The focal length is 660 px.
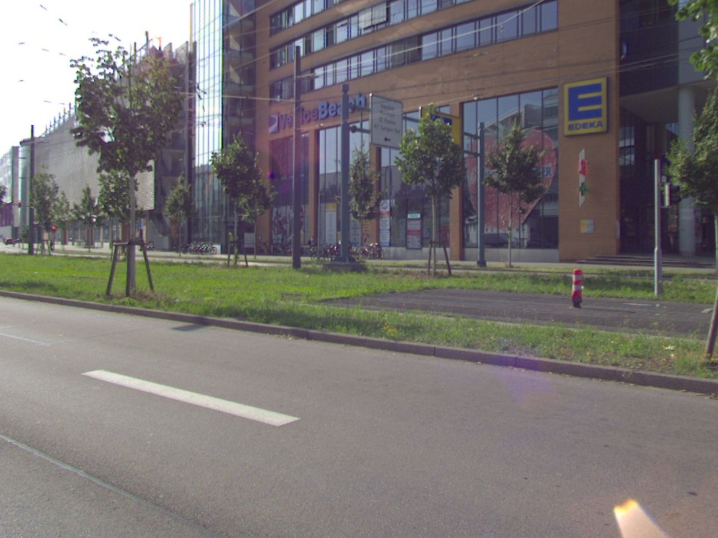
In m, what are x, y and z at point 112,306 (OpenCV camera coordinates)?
(-4.59, 0.68, 12.14)

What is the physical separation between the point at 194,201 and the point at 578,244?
1227 inches

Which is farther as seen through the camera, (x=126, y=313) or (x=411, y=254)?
(x=411, y=254)

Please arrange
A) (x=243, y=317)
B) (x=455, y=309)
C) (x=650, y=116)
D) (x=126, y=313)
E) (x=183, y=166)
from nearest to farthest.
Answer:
(x=243, y=317), (x=126, y=313), (x=455, y=309), (x=650, y=116), (x=183, y=166)

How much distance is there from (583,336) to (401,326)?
2.62 m

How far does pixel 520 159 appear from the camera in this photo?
34984 millimetres

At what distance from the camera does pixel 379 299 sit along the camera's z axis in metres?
17.0

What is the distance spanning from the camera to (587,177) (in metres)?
38.6

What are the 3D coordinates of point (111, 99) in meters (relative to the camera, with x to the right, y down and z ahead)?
(-5.27, -3.51, 13.64)

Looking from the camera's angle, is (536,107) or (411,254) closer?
(536,107)

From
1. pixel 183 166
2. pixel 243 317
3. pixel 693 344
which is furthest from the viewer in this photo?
pixel 183 166

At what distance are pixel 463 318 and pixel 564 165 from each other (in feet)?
99.7

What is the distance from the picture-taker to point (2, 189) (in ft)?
174

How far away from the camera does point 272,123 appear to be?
5995 cm

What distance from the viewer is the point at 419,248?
47165 millimetres

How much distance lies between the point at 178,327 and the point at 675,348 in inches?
266

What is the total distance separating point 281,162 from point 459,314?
2011 inches

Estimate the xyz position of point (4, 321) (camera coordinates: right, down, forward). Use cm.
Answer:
(-615, 88, 1124)

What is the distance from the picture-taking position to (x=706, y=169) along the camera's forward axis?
1094 inches

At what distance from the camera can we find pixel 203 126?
2462cm

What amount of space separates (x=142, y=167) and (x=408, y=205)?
37.0 meters

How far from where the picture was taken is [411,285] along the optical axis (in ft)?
69.5
